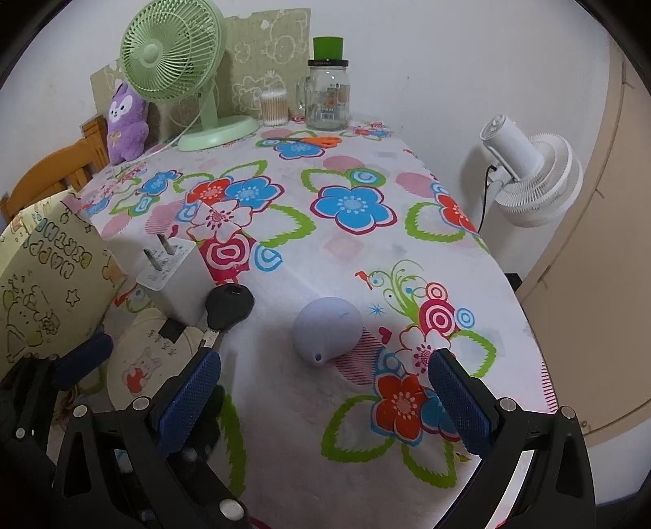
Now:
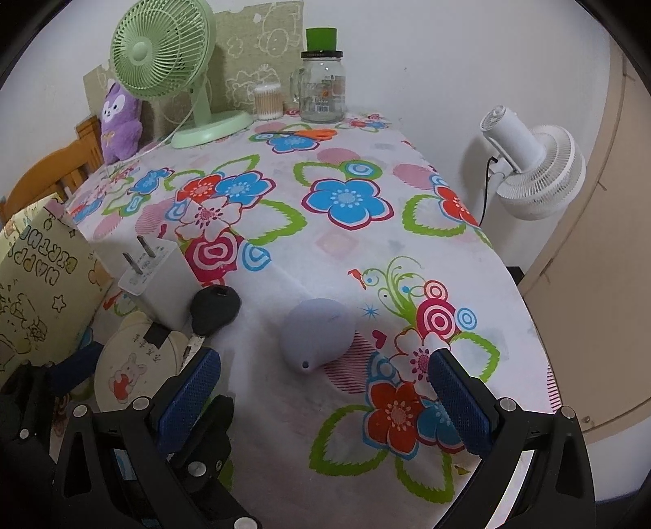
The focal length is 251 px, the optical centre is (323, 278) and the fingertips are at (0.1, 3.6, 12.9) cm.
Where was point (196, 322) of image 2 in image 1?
[211, 318]
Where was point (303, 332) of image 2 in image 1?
[315, 328]
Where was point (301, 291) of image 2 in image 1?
[311, 290]
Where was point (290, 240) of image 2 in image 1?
[300, 243]
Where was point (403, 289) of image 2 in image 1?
[406, 290]
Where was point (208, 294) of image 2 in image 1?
[222, 292]
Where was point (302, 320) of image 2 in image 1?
[314, 317]
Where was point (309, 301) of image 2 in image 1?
[319, 300]
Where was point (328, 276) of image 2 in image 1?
[336, 277]
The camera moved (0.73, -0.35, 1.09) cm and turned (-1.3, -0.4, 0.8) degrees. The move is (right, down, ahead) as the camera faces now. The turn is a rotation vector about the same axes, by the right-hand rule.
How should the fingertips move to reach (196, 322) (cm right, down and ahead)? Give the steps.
Match in image 1: (211, 318)
Lens distortion: too large to triangulate
Depth by eye: about 13.5 cm
Right of the camera: about -7.6 cm
Down from the camera: about 2.6 cm
From the fingertips = (right, down, depth) - fingertips = (-7.6, 2.6, 13.5) - (0.1, 3.6, 12.9) = (-7.7, -1.0, 0.6) cm
Between the fingers? no
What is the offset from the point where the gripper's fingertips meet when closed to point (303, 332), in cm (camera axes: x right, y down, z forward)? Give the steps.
Match in image 1: (315, 328)
Lens distortion: small
With the camera's turn undone = (315, 328) rotated by (1.3, 0.4, -0.8) degrees = (317, 322)
Disparity in x = 317 - 303 = 14 px
Pixels from centre = 317 - 323 = -6 px
Depth = (focal length * move right - pixels from centre * move ahead) / disparity = (251 * 0.73 - (-6) * 1.09) / 14 = (183.23 - (-6.54)) / 14 = 189.77 / 14 = 13.6 cm
Right of the camera = (x - centre x) * depth / focal length = (303 - 323) * 13.6 / 251 = -1.1 cm
Down from the camera = (y - centre y) * depth / focal length = (332 - 278) * 13.6 / 251 = 2.9 cm
From the fingertips = (right, down, depth) - fingertips = (-1.1, 2.9, 13.6) - (0.1, 3.6, 12.9) = (-1.2, -0.7, 0.7) cm
Between the fingers? maybe
